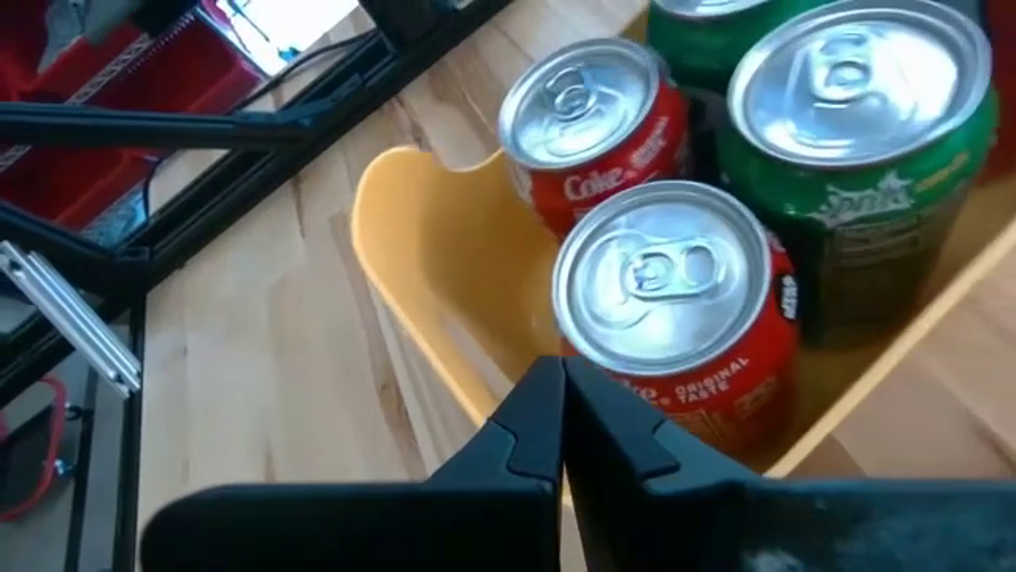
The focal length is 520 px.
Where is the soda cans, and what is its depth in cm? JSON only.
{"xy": [686, 310], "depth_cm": 12.5}
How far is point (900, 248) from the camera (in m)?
0.135
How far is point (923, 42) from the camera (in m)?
0.128
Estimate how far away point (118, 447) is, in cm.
41.5
